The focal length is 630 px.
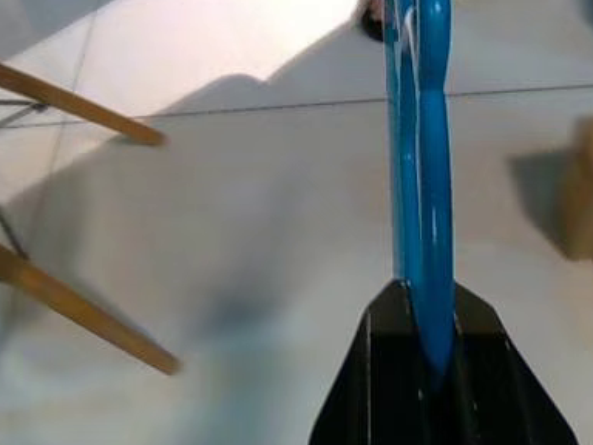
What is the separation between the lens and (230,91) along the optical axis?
949mm

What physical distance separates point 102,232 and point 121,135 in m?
0.156

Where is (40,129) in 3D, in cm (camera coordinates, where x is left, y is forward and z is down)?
(38.1, 98.9, -14.2)

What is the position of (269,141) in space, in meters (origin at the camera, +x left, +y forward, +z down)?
(0.036, 0.898, -0.117)

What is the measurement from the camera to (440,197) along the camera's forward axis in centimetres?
7.3

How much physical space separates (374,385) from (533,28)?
3.082 ft

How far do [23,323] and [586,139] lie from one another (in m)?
0.728

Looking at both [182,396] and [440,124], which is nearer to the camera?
[440,124]

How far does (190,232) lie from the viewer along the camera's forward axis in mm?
864

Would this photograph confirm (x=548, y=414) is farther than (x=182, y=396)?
No

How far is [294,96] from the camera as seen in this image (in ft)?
3.026

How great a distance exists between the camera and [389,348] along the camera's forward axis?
0.249 ft

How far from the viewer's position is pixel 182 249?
85.6 centimetres

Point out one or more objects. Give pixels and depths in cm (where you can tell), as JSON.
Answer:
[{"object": "thin blue wire hanger", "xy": [423, 90]}, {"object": "tiled floor", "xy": [215, 322], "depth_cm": 80.0}]

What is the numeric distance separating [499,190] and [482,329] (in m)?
0.756

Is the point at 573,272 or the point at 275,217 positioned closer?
the point at 573,272

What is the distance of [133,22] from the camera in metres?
1.045

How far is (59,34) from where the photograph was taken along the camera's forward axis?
106.3 cm
